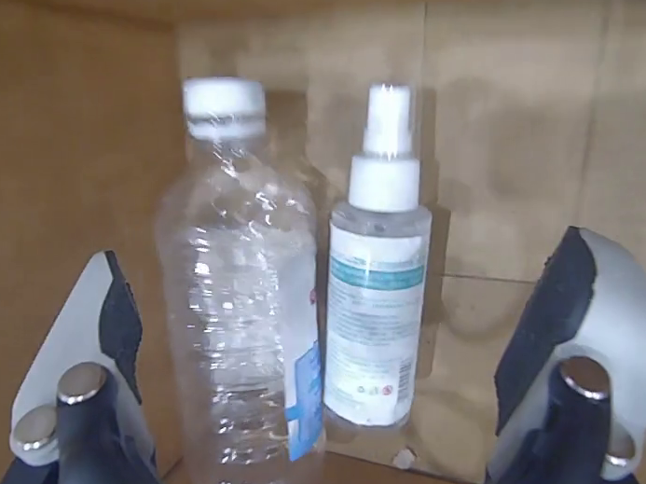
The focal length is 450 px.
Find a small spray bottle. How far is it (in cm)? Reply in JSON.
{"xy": [382, 226], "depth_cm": 15.7}
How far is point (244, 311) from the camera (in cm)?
17.7
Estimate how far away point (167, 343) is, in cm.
21.6
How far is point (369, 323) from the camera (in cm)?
16.7
